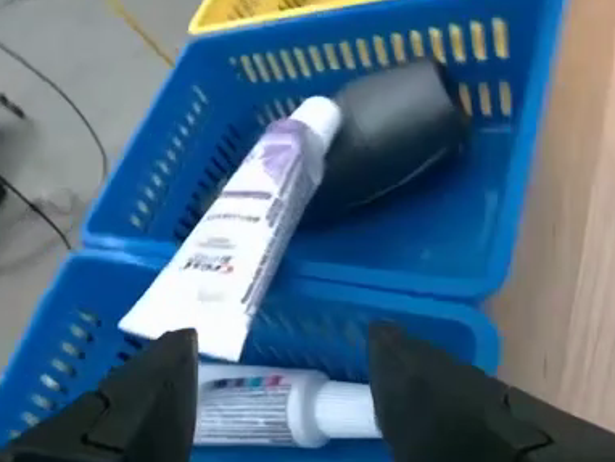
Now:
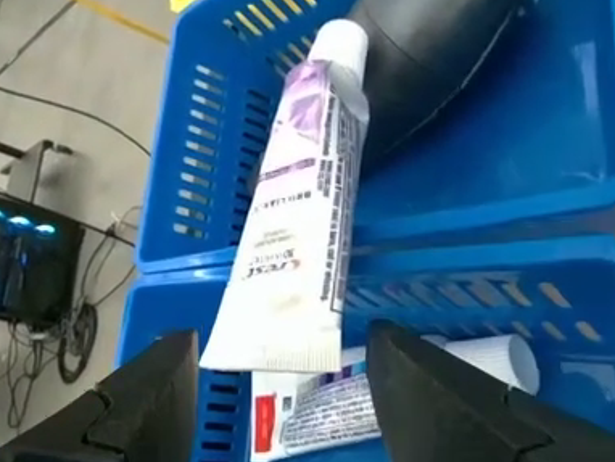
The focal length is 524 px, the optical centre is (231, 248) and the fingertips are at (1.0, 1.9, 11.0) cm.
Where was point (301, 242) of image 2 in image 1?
[239, 254]
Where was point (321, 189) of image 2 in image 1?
[268, 219]
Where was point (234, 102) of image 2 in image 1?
[212, 129]
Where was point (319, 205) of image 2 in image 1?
[262, 231]
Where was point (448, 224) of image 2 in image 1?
[357, 278]
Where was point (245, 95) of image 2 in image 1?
[224, 127]
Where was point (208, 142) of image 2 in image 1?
[179, 154]
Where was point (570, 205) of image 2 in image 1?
[447, 289]
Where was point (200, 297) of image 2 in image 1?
[129, 279]
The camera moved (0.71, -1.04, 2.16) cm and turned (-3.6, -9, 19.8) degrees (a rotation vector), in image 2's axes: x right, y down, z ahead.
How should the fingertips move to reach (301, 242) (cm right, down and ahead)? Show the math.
Match in image 1: (239, 254)
Lens distortion: small
Corrected for the turn = (239, 254) rotated by (3.6, 9, -19.8) degrees = (317, 204)
Disparity in y = 204 − 242 = -38 px
Pixels from centre = 204 − 248 = -44 px
Depth = (focal length × move down − pixels from centre × move ahead) / disparity = (524 × (-1.04) − (-44) × 2.16) / (-38) = (-544.96 − (-95.04)) / (-38) = -449.92 / (-38) = 11.8 cm
Right of the camera = (x − centre x) × depth / focal length = (301 − 231) × 11.8 / 524 = 1.6 cm
Down from the camera = (y − centre y) × depth / focal length = (242 − 248) × 11.8 / 524 = -0.1 cm
From the fingertips = (right, down, depth) − fingertips = (1.6, -0.1, 11.8) − (1.0, 1.9, 11.0) = (0.6, -2.0, 0.8) cm
If I closed now, would that point be between the fingertips? maybe
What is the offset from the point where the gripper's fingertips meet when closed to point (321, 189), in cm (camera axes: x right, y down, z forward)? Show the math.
Match in image 1: (268, 219)
Lens distortion: small
Corrected for the turn = (268, 219) rotated by (3.6, 9, -19.8) degrees = (333, 160)
Disparity in y = 160 − 189 = -29 px
Pixels from centre = 160 − 248 = -88 px
Depth = (focal length × move down − pixels from centre × move ahead) / disparity = (524 × (-1.04) − (-88) × 2.16) / (-29) = (-544.96 − (-190.08)) / (-29) = -354.88 / (-29) = 12.2 cm
Right of the camera = (x − centre x) × depth / focal length = (321 − 231) × 12.2 / 524 = 2.1 cm
Down from the camera = (y − centre y) × depth / focal length = (189 − 248) × 12.2 / 524 = -1.4 cm
From the fingertips = (right, down, depth) − fingertips = (2.1, -1.4, 12.2) − (1.0, 1.9, 11.0) = (1.1, -3.3, 1.2) cm
If I closed now, would that point be between the fingertips? no
